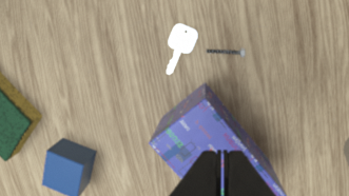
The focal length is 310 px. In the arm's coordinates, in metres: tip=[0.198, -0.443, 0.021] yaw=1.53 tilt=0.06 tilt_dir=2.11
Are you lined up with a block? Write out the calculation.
Block: pixel (69, 168)
Where the gripper would land: (215, 111)
Error right in the picture ~ -0.147 m
Error up in the picture ~ -0.067 m
Picture right, in the arm's axes = (cos(yaw), sin(yaw)) = (cos(1.53), sin(1.53)) = (0.041, 0.999)
Picture up, in the arm's axes = (-sin(yaw), cos(yaw)) = (-0.999, 0.041)
Move = error right * picture right + error up * picture up = -0.147 * (0.041, 0.999) + (-0.067) * (-0.999, 0.041) = (0.061, -0.150) m
Goal = tip + move = (0.198, -0.443) + (0.061, -0.150) = (0.259, -0.593) m
Distance to move = sqrt(0.061**2 + (-0.150)**2) = 0.162 m
Lined up (within 0.02 m)? 0.162 >= 0.02, so no
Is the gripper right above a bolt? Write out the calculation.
Bolt: pixel (228, 52)
Where the gripper would land: (215, 111)
Error right in the picture ~ 0.015 m
Error up in the picture ~ 0.042 m
Picture right, in the arm's axes = (cos(yaw), sin(yaw)) = (cos(1.53), sin(1.53)) = (0.041, 0.999)
Picture up, in the arm's axes = (-sin(yaw), cos(yaw)) = (-0.999, 0.041)
Move = error right * picture right + error up * picture up = 0.015 * (0.041, 0.999) + 0.042 * (-0.999, 0.041) = (-0.041, 0.017) m
Goal = tip + move = (0.198, -0.443) + (-0.041, 0.017) = (0.157, -0.426) m
Distance to move = sqrt((-0.041)**2 + 0.017**2) = 0.044 m
Lined up (within 0.02 m)? 0.044 >= 0.02, so no
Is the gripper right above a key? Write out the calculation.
Key: pixel (180, 42)
Where the gripper would land: (215, 111)
Error right in the picture ~ -0.031 m
Error up in the picture ~ 0.051 m
Picture right, in the arm's axes = (cos(yaw), sin(yaw)) = (cos(1.53), sin(1.53)) = (0.041, 0.999)
Picture up, in the arm's axes = (-sin(yaw), cos(yaw)) = (-0.999, 0.041)
Move = error right * picture right + error up * picture up = -0.031 * (0.041, 0.999) + 0.051 * (-0.999, 0.041) = (-0.052, -0.029) m
Goal = tip + move = (0.198, -0.443) + (-0.052, -0.029) = (0.146, -0.472) m
Distance to move = sqrt((-0.052)**2 + (-0.029)**2) = 0.060 m
Lined up (within 0.02 m)? 0.060 >= 0.02, so no
